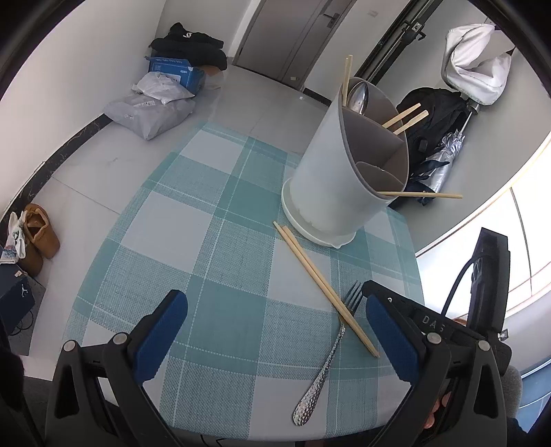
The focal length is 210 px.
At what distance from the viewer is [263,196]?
0.263m

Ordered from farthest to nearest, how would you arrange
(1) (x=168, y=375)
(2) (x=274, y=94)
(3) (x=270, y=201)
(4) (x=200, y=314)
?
(2) (x=274, y=94)
(3) (x=270, y=201)
(4) (x=200, y=314)
(1) (x=168, y=375)

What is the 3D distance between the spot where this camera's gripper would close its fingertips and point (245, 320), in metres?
0.063

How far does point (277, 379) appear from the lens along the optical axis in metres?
0.152

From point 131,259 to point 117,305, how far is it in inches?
1.70

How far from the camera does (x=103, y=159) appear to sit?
0.627 metres

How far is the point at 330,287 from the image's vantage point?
22.2 cm

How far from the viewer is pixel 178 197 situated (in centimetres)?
20.9

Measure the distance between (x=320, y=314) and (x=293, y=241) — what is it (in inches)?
3.35

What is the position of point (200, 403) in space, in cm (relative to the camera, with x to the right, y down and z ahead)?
(-5.7, 12.9, 11.7)

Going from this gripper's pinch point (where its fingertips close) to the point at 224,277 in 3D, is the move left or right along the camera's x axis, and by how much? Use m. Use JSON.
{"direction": "left", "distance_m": 0.046}

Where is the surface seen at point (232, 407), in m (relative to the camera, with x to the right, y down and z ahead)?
(-0.034, 0.137, 0.124)

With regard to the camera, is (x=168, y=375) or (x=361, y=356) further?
(x=361, y=356)

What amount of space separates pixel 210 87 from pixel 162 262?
5.217 feet

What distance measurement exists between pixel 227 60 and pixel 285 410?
2729 millimetres

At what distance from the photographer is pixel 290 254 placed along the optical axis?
23.1 centimetres

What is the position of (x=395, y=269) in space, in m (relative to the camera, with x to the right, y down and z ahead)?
(0.190, 0.055, 0.296)

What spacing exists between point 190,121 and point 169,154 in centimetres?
94.0

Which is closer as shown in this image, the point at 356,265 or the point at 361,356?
the point at 361,356

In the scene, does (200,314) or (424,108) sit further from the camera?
(424,108)

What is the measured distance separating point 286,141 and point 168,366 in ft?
4.192

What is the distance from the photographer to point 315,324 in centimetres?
19.6

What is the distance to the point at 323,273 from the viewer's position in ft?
0.773

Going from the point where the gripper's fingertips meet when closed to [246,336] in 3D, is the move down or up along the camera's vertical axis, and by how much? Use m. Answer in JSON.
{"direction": "down", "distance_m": 0.052}

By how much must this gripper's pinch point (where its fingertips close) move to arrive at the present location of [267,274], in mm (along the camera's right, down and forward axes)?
(-8, 5, 76)

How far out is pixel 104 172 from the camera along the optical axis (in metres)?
0.606

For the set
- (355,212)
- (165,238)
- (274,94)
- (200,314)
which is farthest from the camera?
(274,94)
